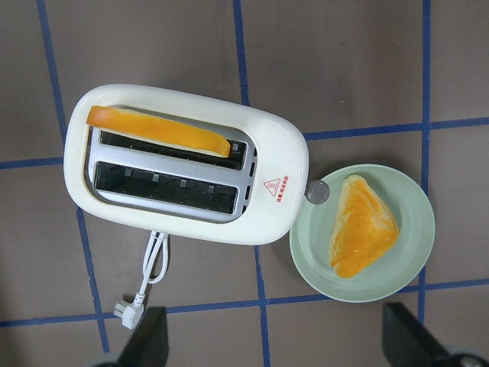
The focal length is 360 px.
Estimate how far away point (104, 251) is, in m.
0.513
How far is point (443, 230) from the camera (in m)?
0.509
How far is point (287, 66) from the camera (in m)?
0.459
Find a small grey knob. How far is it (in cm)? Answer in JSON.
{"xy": [316, 189], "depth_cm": 34.4}
